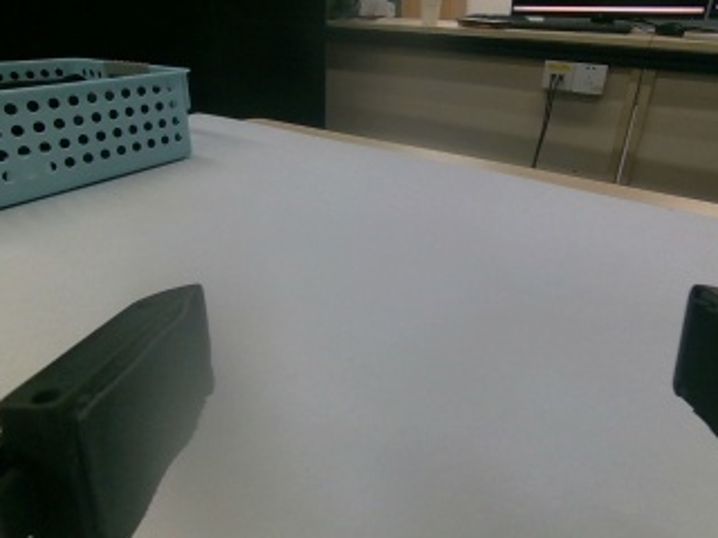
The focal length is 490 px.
In this photo, of pixel <420, 254> and the basket located at <37, 128>, the one closer to the camera is pixel <420, 254>.
Pixel <456, 45> sits 147 cm from the camera.
Pixel <411, 193> lies at roughly 42 cm from the camera.
Of the two, pixel <348, 52> and pixel <620, 95>, the one nearest the camera is pixel <620, 95>.
In the depth comparison of pixel <431, 449> and pixel <261, 88>, the closer one is pixel <431, 449>.
The estimated distance from the basket located at <37, 128> to pixel <620, 95> is 137 cm.
